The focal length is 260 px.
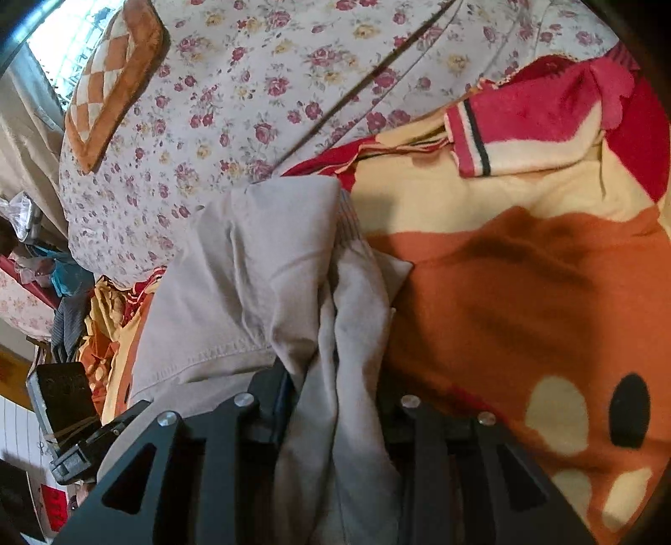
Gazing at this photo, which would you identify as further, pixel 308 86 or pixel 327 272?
pixel 308 86

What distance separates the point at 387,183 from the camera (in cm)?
19.3

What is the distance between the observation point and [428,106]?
0.664ft

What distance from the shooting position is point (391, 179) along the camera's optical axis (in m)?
0.19

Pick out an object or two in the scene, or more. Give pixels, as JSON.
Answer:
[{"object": "grey garment", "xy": [260, 268]}]

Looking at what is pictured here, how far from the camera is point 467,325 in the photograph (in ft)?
0.31

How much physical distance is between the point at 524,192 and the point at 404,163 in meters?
0.11

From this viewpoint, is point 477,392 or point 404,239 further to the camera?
point 404,239

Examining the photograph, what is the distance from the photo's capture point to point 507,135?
0.12 metres

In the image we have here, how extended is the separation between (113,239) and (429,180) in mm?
710

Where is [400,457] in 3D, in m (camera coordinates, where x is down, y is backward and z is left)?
(0.053, -0.065, -0.024)

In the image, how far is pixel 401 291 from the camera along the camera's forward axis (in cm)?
12.6

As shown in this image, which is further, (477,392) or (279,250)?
(279,250)

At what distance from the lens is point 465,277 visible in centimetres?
10.8

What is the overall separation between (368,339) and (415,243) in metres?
0.07

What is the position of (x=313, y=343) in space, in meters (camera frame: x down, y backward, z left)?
(0.023, -0.103, 0.004)

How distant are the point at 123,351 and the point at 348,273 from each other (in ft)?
1.70

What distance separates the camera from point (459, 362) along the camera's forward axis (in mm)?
89
